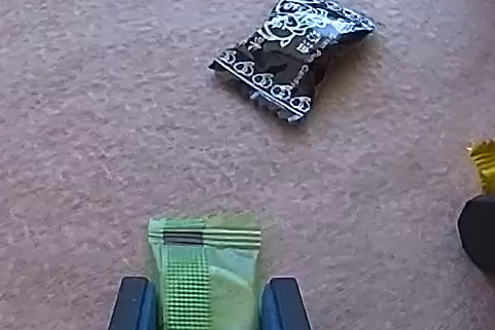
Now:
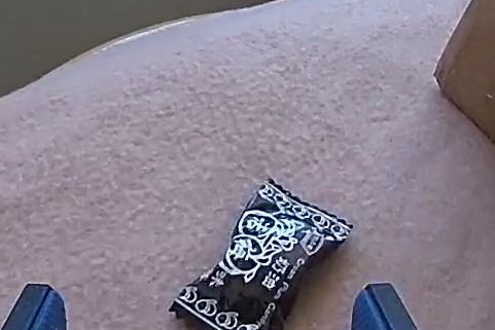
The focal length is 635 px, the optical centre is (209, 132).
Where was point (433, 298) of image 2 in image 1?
[455, 96]
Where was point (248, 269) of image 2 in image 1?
[284, 37]
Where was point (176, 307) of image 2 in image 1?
[215, 66]
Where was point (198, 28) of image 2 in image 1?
out of view
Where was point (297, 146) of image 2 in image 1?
out of view
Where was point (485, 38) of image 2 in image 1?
out of view
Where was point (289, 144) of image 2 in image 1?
out of view
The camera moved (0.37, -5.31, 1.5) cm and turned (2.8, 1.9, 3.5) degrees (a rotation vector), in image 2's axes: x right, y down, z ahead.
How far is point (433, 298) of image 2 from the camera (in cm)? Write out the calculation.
In image 1: (455, 96)
Lens distortion: too large to triangulate
Estimated depth ≈ 16.7 cm
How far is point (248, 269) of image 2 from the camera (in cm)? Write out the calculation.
In image 1: (284, 37)
Lens distortion: small
Corrected for the turn = (284, 37) rotated by (-2.8, -1.9, -3.5) degrees = (257, 65)
Parallax in y = 65 - 269 = -204 px
Pixels from centre = 65 - 132 = -67 px
Depth = (focal length × move down - pixels from centre × move ahead) / parallax = (635 × (-5.31) - (-67) × 1.5) / (-204) = (-3371.85 - (-100.5)) / (-204) = -3271.35 / (-204) = 16.0 cm
